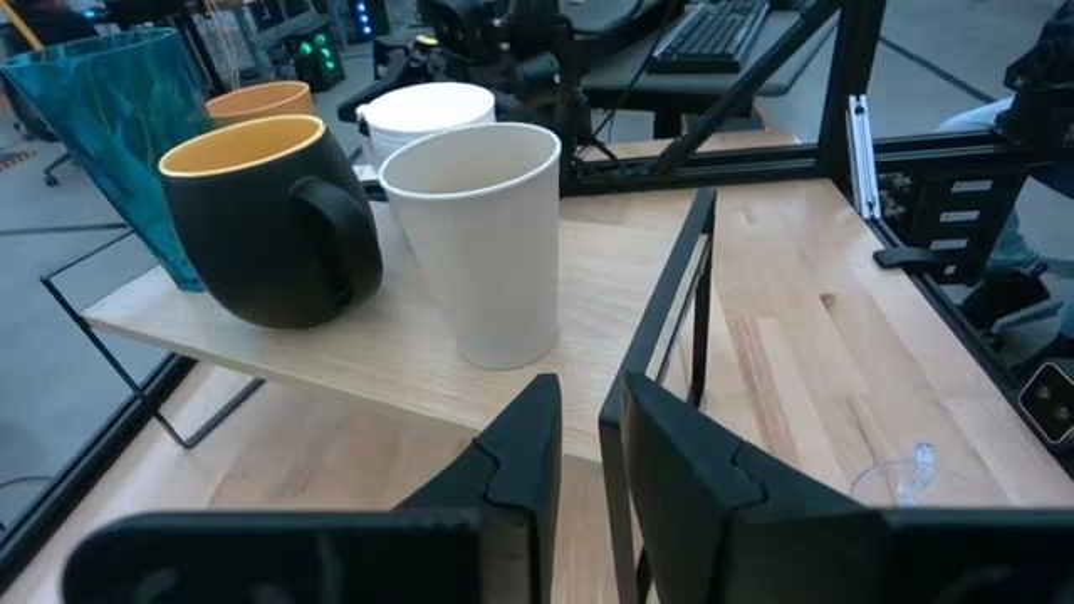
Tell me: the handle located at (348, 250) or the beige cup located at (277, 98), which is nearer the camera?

handle

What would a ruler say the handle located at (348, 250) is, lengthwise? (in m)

0.054

